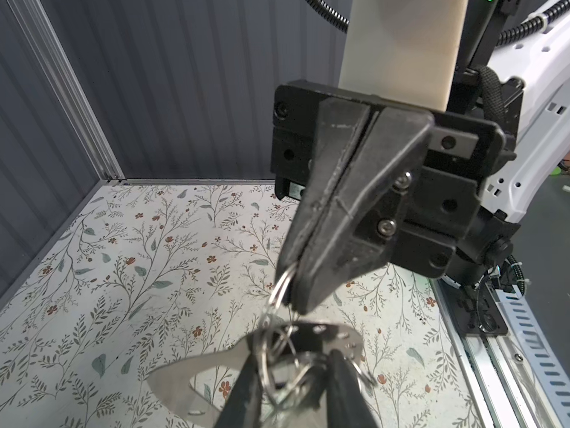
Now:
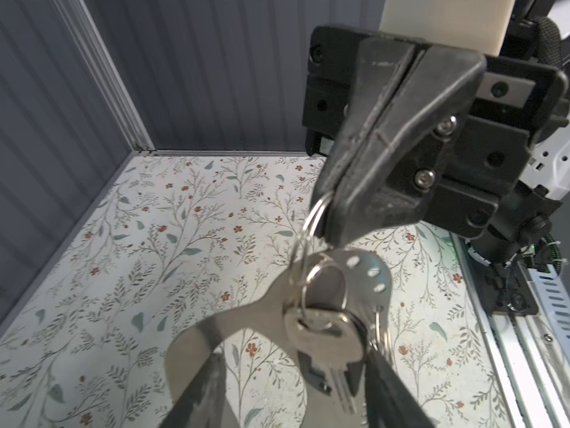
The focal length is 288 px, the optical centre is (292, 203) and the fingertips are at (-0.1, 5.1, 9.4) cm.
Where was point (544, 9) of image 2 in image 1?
[484, 58]
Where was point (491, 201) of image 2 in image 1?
[449, 244]
